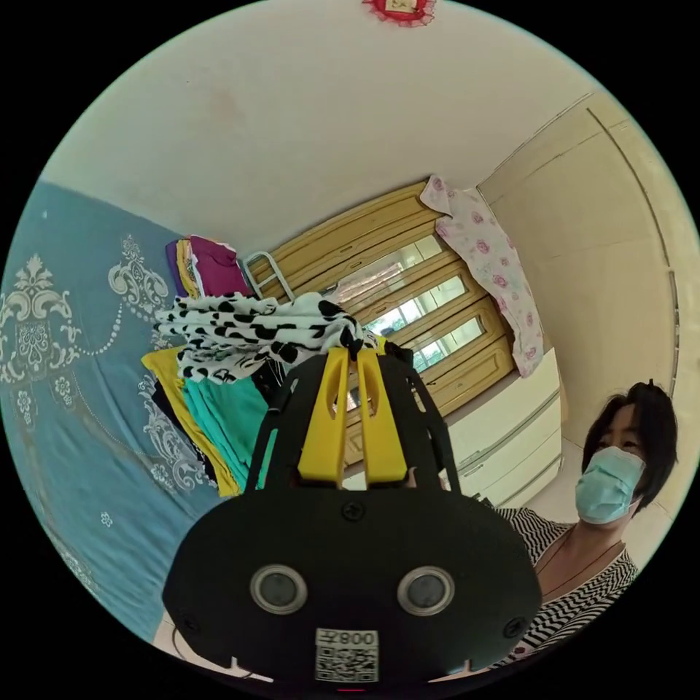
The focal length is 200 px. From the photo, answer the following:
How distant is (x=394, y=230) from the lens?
4.935 ft

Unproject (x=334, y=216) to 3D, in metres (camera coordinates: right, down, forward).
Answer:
(-0.156, -1.194, 1.501)

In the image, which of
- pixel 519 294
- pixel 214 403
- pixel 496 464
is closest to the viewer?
pixel 214 403

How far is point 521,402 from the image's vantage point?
1.744 metres

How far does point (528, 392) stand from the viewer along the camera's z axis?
1725 millimetres

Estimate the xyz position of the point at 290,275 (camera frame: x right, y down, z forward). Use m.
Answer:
(-0.502, -0.657, 1.536)

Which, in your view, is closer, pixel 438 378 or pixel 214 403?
pixel 214 403

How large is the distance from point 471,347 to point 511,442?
1350mm

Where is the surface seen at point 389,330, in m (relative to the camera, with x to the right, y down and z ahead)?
(0.307, -0.219, 1.702)

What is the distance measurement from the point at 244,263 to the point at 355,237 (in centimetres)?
93.3

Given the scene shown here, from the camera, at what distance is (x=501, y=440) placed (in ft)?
6.052

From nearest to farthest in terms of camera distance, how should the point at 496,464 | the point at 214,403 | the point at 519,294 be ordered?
1. the point at 214,403
2. the point at 519,294
3. the point at 496,464

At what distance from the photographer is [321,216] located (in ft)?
4.664

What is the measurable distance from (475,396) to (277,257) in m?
2.258

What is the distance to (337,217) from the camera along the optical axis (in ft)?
4.883

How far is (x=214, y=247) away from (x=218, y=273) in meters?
0.146

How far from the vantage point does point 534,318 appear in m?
1.493

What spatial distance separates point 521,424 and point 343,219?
2821mm

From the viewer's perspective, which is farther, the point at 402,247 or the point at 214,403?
the point at 402,247

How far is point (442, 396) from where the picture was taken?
1.823 meters

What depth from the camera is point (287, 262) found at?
1529mm

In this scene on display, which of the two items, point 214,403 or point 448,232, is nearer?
point 214,403

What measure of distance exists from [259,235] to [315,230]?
19.05 inches
